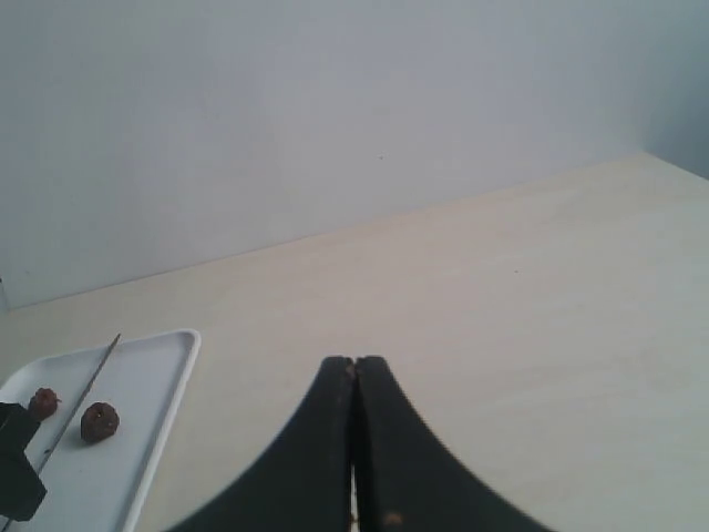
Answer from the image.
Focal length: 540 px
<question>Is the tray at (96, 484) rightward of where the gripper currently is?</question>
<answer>No</answer>
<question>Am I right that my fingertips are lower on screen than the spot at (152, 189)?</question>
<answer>Yes</answer>
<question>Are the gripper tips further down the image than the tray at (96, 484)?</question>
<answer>No</answer>
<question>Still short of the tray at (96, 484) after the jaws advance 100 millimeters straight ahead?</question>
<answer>Yes</answer>
